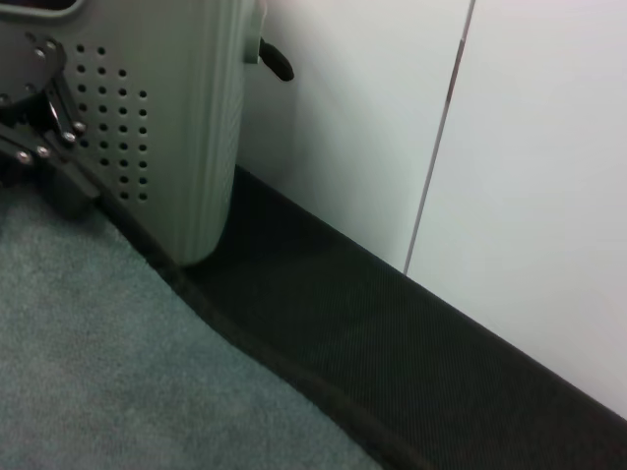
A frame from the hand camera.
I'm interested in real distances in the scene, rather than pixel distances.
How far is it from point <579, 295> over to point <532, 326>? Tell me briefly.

2.0 inches

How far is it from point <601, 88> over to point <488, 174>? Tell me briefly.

4.0 inches

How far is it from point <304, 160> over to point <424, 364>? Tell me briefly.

10.3 inches

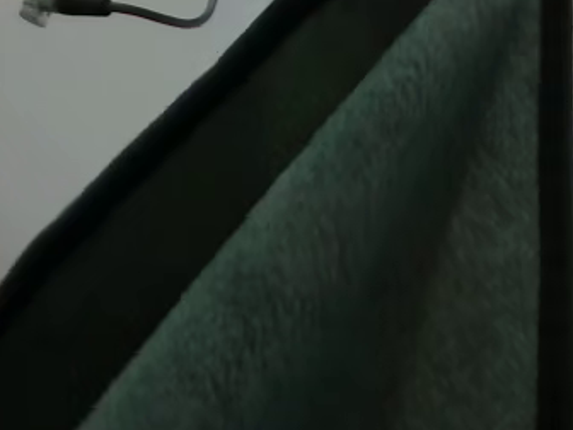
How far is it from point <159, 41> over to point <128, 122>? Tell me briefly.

2.5 inches

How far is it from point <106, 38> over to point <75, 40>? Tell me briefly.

0.9 inches

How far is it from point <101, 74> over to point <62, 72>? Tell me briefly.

1.1 inches

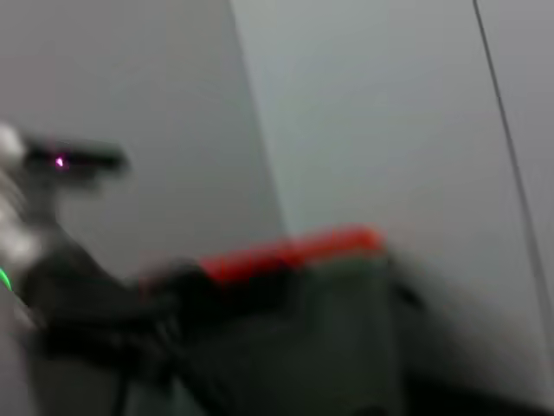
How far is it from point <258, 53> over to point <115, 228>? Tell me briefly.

12.5 inches

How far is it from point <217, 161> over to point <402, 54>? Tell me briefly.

11.5 inches

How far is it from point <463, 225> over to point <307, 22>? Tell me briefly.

12.6 inches

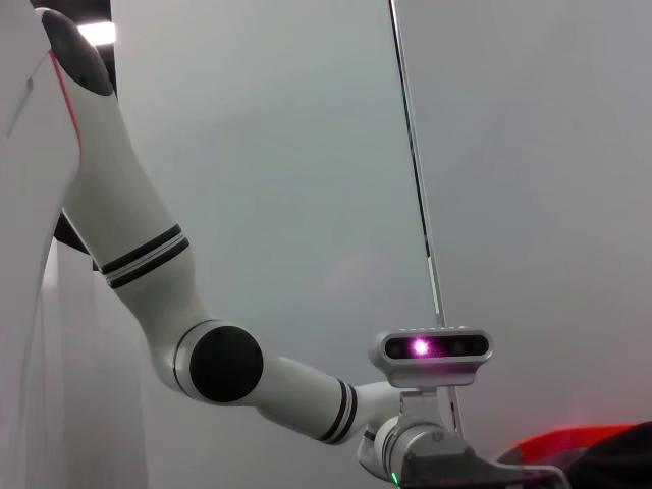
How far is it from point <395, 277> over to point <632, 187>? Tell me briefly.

11.4 inches

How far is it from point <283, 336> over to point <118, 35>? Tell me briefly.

19.4 inches

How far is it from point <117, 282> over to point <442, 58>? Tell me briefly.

20.3 inches

